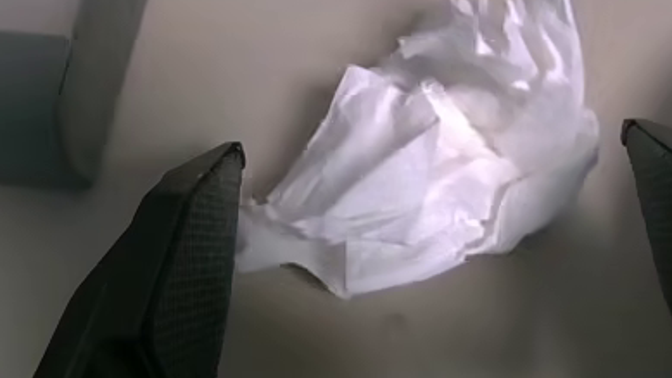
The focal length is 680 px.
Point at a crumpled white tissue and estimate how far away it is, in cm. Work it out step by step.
Location: (444, 149)
Edges: (262, 270), (580, 53)
Size in pixels = √((580 - 262)² + (270 - 53)²) = 385 px
Actual size ≈ 7.5 cm
Depth = focal length × actual size / size in pixels = 680 × 7.5 / 385 = 13.2 cm
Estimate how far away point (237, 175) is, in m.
0.128
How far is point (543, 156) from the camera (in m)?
0.132
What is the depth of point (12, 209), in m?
0.139
